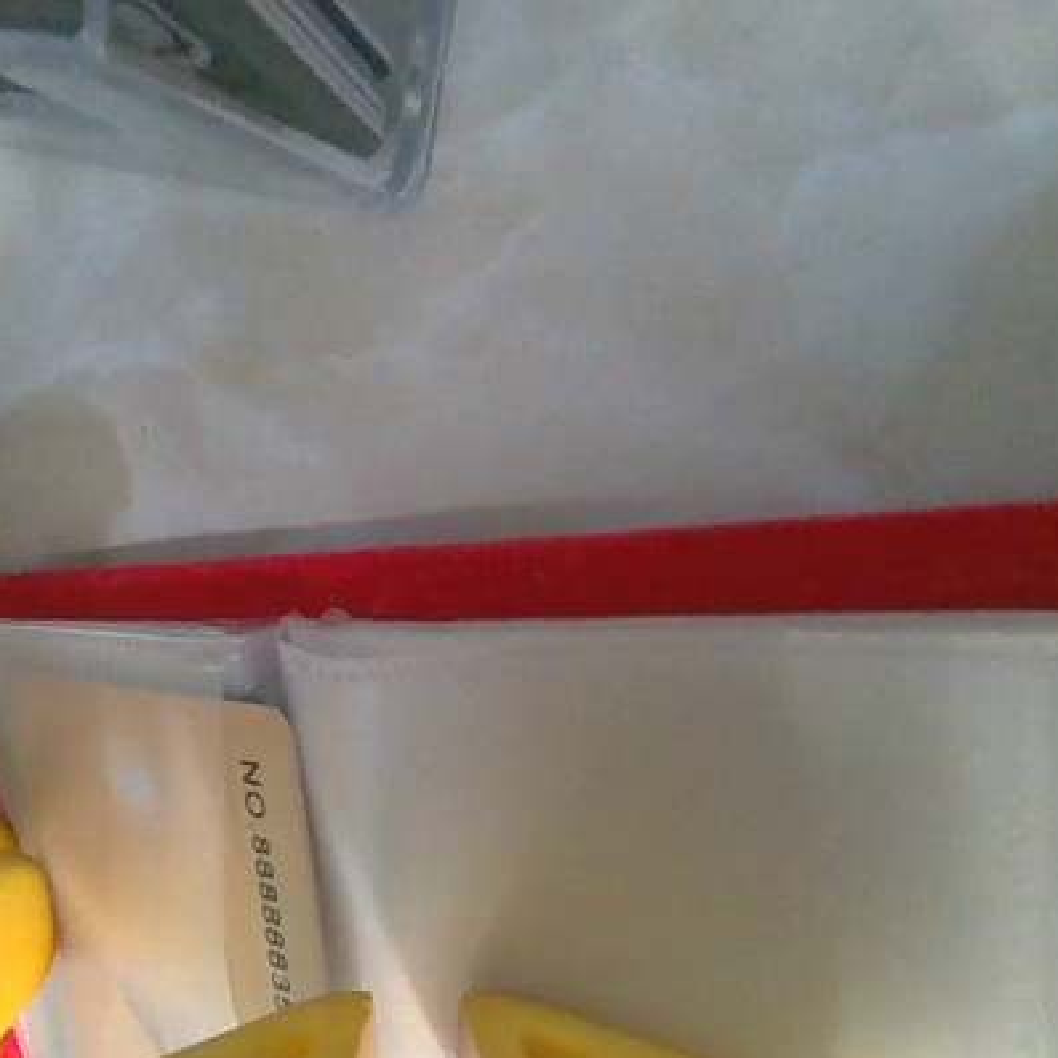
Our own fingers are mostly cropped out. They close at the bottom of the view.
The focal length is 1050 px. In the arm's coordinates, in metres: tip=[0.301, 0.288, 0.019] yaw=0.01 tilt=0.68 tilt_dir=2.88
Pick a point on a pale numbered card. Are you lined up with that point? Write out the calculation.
Pale numbered card: at (262, 880)
Spot straight below the gripper: (437, 1035)
Gap right in the picture ≈ -0.020 m
Gap up in the picture ≈ 0.009 m
Picture right, in the arm's axes = (cos(yaw), sin(yaw)) = (cos(0.01), sin(0.01)) = (1.000, 0.010)
Picture up, in the arm's axes = (-sin(yaw), cos(yaw)) = (-0.010, 1.000)
Move = gap right × picture right + gap up × picture up = -0.020 × (1.000, 0.010) + 0.009 × (-0.010, 1.000) = (-0.020, 0.009) m
Target = tip + move = (0.301, 0.288) + (-0.020, 0.009) = (0.281, 0.297) m
Distance to move = √((-0.020)² + 0.009²) = 0.022 m
Lined up (within 0.02 m)? 0.022 ≥ 0.02, so no
